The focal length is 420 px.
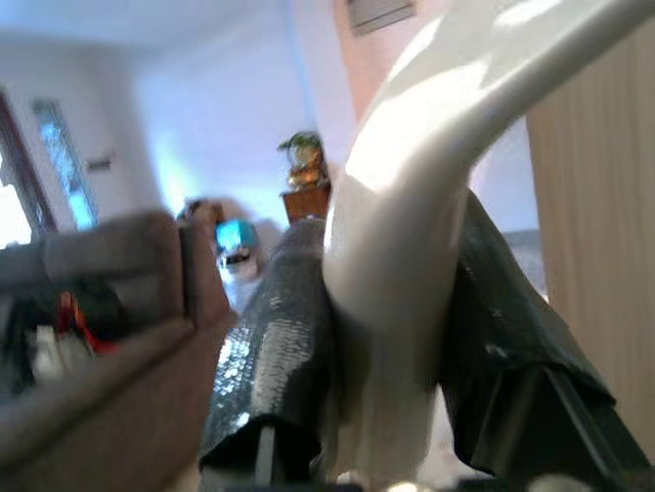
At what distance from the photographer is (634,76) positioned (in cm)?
83.3

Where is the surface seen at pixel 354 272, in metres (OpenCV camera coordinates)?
(0.004, 0.005, 0.061)

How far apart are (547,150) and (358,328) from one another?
1000mm

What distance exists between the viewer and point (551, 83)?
74 millimetres

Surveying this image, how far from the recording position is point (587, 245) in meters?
0.936

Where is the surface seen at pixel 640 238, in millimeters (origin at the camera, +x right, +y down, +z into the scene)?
(669, -6, 894)

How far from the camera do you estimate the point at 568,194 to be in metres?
0.925

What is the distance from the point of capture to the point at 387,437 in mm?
81

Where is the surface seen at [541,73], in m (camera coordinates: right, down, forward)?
(0.037, -0.030, 0.073)

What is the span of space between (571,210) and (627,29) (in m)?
0.989

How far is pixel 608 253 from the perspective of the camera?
0.924 meters

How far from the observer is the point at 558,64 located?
0.072 metres

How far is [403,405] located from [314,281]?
30 mm

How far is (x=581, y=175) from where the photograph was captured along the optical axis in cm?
90.6

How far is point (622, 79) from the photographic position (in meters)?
0.840

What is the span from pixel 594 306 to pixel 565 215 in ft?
0.757
